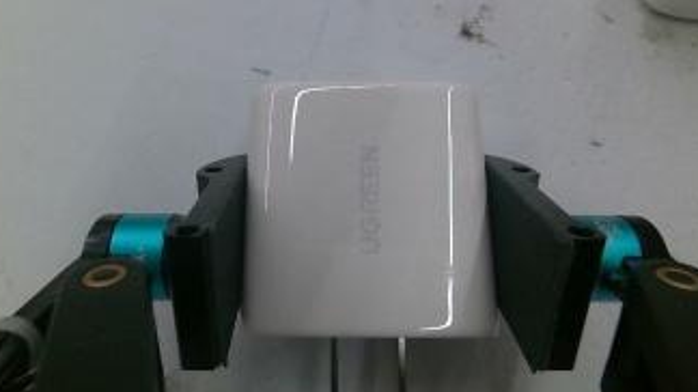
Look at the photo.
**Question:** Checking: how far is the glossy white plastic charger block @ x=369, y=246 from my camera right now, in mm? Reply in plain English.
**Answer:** The range from the camera to the glossy white plastic charger block @ x=369, y=246 is 73 mm.

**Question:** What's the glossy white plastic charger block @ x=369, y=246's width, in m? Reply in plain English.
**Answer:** The span of the glossy white plastic charger block @ x=369, y=246 from edge to edge is 0.039 m.

